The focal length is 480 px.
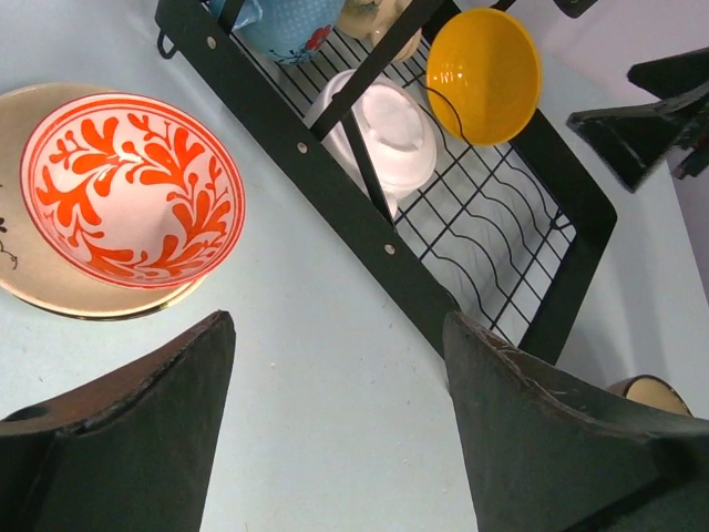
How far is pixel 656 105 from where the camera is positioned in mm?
330

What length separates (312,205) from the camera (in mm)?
393

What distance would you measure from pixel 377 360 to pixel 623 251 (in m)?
0.44

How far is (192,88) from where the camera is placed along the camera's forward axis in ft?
1.21

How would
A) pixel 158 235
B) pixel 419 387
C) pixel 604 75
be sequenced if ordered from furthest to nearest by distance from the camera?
pixel 604 75
pixel 419 387
pixel 158 235

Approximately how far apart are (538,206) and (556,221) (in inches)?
1.20

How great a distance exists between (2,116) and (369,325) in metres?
0.28

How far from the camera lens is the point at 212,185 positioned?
0.974ft

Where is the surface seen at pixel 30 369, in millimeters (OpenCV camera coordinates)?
(-178, 57, 254)

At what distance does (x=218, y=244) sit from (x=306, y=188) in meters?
0.10

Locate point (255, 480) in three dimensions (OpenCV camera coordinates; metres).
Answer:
(-0.063, 0.136, 0.298)

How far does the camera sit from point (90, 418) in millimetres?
70

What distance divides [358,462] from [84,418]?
297 mm

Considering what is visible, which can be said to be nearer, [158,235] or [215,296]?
[158,235]

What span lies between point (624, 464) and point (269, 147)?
1.085 ft

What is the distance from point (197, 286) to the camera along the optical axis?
0.30 meters

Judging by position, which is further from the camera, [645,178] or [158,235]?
[645,178]

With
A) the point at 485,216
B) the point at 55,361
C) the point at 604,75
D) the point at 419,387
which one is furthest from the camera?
the point at 604,75

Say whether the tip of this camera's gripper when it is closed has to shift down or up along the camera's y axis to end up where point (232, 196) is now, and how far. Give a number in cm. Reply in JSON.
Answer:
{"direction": "up", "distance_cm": 6.0}

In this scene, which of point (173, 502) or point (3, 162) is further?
point (3, 162)

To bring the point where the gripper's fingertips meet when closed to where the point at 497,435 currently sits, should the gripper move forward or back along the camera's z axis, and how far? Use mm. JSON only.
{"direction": "back", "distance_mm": 48}

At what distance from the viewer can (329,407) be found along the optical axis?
1.121 feet

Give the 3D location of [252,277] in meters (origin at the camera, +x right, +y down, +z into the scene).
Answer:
(-0.074, 0.008, 0.343)

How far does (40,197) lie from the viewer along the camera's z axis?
23.5 cm

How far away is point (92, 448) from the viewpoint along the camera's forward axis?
6.6 cm

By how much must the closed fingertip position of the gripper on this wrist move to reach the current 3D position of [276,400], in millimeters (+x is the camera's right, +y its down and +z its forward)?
(-47, 74, 174)

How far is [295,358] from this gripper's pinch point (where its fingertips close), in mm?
200
